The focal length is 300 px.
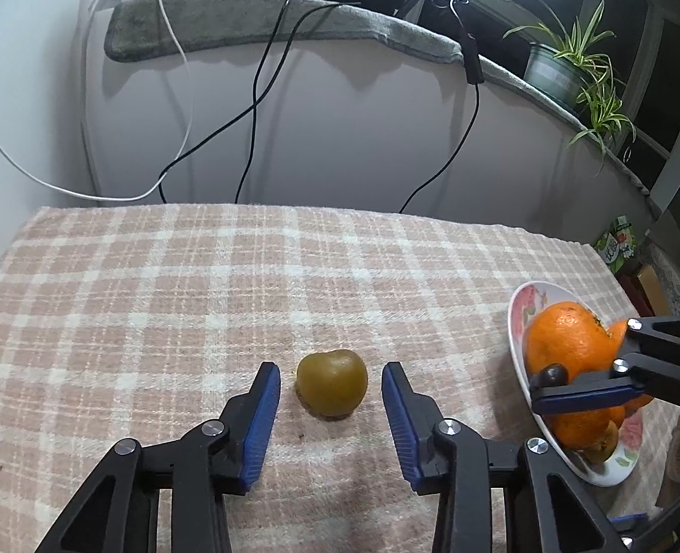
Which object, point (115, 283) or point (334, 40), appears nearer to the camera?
point (115, 283)

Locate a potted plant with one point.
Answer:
(569, 63)

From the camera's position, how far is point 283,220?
234 millimetres

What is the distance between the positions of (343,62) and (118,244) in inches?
12.13

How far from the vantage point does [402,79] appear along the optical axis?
0.323 metres

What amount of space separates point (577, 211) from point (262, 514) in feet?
2.698

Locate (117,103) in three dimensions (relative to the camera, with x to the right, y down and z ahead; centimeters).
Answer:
(-27.0, -21.9, 25.1)

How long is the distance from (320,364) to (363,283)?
0.089 metres

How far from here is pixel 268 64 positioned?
0.923 ft

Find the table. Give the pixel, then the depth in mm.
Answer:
(140,285), 160 mm

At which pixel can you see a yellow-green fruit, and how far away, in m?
(333, 384), 0.127 m

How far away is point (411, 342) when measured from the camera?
7.22 inches

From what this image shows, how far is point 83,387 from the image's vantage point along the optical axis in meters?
0.106

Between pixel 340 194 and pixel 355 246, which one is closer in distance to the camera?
pixel 355 246

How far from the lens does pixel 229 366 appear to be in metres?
0.143

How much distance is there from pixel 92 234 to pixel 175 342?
12.9cm

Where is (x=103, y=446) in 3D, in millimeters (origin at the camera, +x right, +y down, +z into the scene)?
(-110, 77, 92)

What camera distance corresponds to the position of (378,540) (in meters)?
0.097

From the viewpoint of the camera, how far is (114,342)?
130 mm

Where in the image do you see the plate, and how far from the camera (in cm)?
(518, 310), 19.0 cm

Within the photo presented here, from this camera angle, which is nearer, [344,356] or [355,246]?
[344,356]
